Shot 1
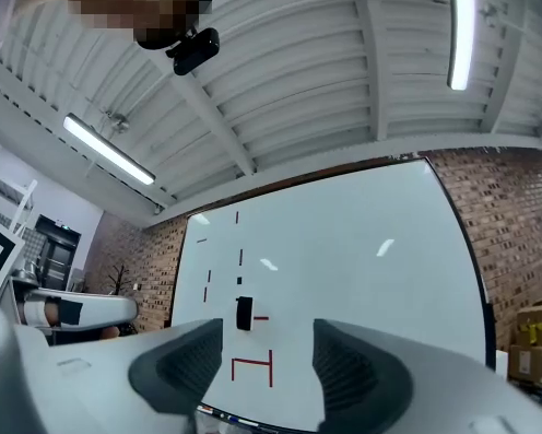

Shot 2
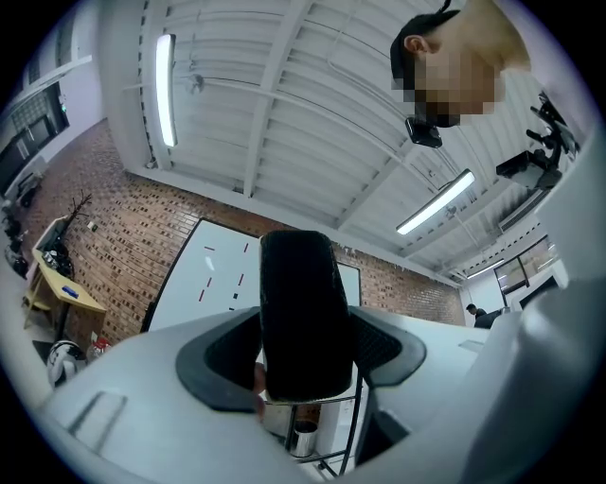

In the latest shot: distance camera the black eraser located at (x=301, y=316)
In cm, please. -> 8.3 cm.
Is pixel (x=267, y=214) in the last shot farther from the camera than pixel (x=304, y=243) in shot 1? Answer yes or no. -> Yes.
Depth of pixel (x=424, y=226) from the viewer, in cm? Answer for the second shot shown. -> 220.2 cm.
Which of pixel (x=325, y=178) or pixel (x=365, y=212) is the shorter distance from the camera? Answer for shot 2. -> Pixel (x=325, y=178).
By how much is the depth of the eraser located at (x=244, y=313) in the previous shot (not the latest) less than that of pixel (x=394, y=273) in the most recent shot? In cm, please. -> 187.5 cm.
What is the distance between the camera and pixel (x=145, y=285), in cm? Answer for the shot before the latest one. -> 182.2 cm.
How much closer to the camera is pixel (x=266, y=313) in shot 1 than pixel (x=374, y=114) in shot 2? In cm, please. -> 59.0 cm.
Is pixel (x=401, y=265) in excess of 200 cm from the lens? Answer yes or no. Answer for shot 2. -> Yes.
